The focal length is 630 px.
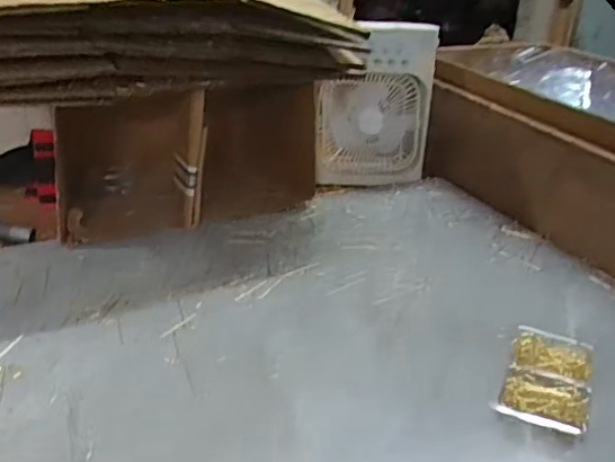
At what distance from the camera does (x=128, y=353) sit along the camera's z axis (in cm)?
62.8

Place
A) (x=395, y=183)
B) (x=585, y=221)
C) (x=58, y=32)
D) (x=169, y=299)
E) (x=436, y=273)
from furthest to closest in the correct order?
(x=395, y=183) → (x=585, y=221) → (x=436, y=273) → (x=169, y=299) → (x=58, y=32)

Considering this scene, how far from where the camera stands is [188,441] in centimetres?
52.0

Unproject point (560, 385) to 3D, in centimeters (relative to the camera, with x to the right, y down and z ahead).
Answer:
(23.9, 14.6, 59.3)

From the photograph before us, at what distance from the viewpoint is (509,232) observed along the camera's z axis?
0.93 meters

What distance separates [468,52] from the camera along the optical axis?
3.895 ft

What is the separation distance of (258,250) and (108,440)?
0.36 metres

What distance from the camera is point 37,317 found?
2.227ft

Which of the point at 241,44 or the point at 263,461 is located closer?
the point at 263,461

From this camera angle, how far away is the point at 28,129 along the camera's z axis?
1.04 m

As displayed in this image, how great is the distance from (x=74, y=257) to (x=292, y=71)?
1.202 ft

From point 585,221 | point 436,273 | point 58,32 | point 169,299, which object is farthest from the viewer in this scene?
point 585,221

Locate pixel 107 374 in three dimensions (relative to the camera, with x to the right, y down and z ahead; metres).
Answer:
(-0.191, 0.137, 0.598)

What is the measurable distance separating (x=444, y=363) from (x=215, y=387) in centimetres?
22.6

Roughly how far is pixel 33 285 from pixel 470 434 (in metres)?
0.52

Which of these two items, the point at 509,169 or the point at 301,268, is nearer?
the point at 301,268

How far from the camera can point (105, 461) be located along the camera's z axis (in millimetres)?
502

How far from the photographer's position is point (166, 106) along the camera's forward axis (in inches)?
39.72

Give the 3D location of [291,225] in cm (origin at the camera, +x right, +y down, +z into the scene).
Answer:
(-2.4, -0.7, 90.6)

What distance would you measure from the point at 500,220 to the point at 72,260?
625 millimetres

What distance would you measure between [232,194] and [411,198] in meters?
0.29

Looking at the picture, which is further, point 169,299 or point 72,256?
point 72,256

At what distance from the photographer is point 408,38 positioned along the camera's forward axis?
985mm
